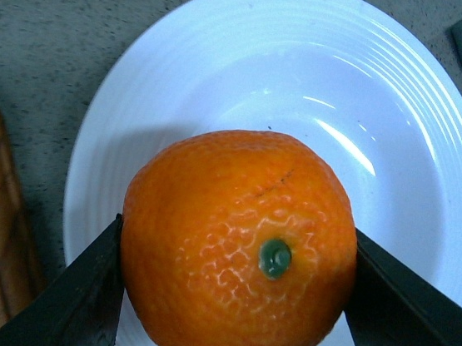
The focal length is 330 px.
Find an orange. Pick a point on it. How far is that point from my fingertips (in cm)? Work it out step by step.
Where the fingertips would meet: at (231, 233), depth ≈ 10.2 cm
Orange: at (225, 199), depth ≈ 7.4 cm
Ahead = object depth - fingertip depth = 7.4 - 10.2 = -2.8 cm
Right of the fingertips ≈ -0.4 cm
Down from the fingertips ≈ -1.3 cm
Total distance = √(ahead² + right² + down²) = √((-2.8)² + (-0.4)² + (-1.3)²) = 3.1 cm
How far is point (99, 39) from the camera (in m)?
0.16
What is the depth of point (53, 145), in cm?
14.8
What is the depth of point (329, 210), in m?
0.08
